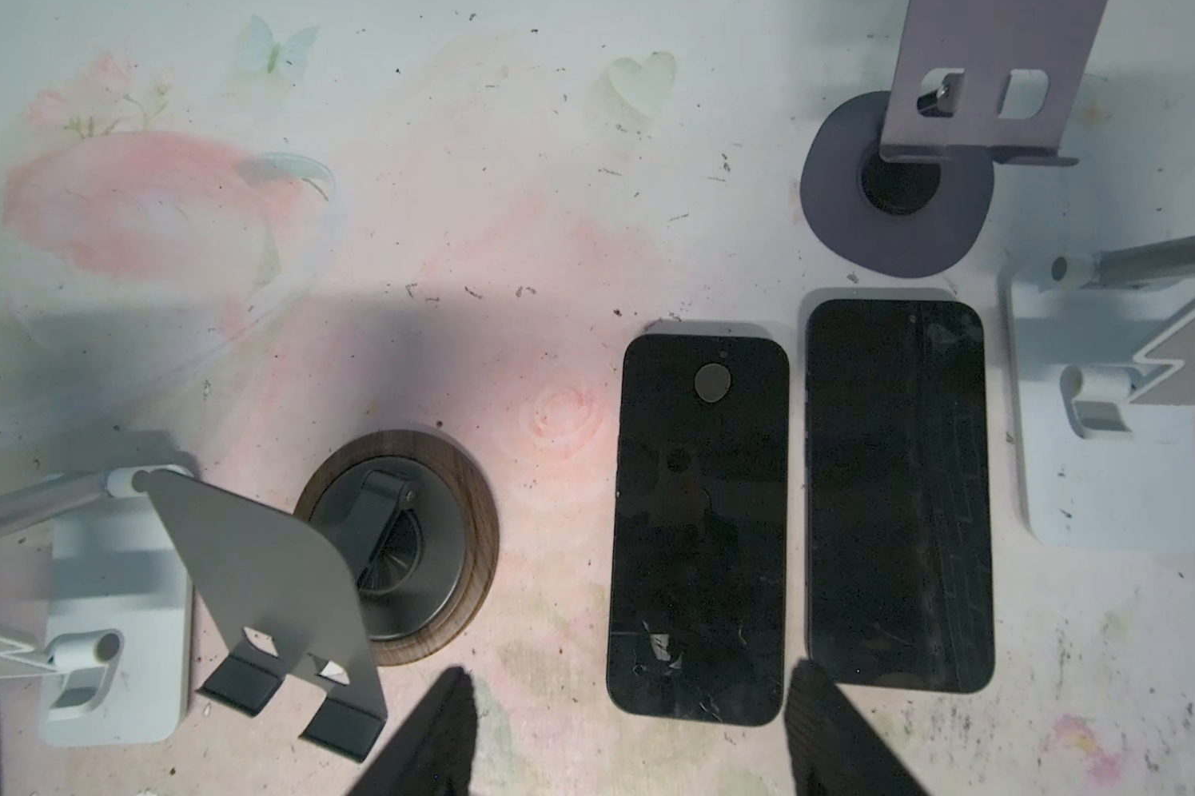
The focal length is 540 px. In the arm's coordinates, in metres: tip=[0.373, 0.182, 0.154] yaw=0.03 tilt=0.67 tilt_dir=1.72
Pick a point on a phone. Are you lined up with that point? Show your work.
Phone: at (698, 566)
Where the gripper would land if lowered straight down: (647, 574)
Error right in the image: about 0.021 m
Error up in the image: about 0.003 m
Image right, in the arm's axes = (cos(yaw), sin(yaw)) = (cos(0.03), sin(0.03)) = (1.000, 0.030)
Image up, in the arm's axes = (-sin(yaw), cos(yaw)) = (-0.030, 1.000)
Move = error right * image right + error up * image up = 0.021 * (1.000, 0.030) + 0.003 * (-0.030, 1.000) = (0.021, 0.004) m
New position = tip + move = (0.373, 0.182) + (0.021, 0.004) = (0.394, 0.186) m
Length of the move = sqrt(0.021^2 + 0.004^2) = 0.021 m
Lined up (within 0.02 m)? 0.021 >= 0.02, so no
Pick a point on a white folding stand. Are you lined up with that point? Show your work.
White folding stand: at (1161, 332)
Where the gripper would land if lowered straight down: (647, 574)
Error right in the image: about 0.156 m
Error up in the image: about 0.077 m
Image right, in the arm's axes = (cos(yaw), sin(yaw)) = (cos(0.03), sin(0.03)) = (1.000, 0.030)
Image up, in the arm's axes = (-sin(yaw), cos(yaw)) = (-0.030, 1.000)
Move = error right * image right + error up * image up = 0.156 * (1.000, 0.030) + 0.077 * (-0.030, 1.000) = (0.154, 0.082) m
New position = tip + move = (0.373, 0.182) + (0.154, 0.082) = (0.527, 0.264) m
Length of the move = sqrt(0.154^2 + 0.082^2) = 0.174 m
Lined up (within 0.02 m)? 0.174 >= 0.02, so no
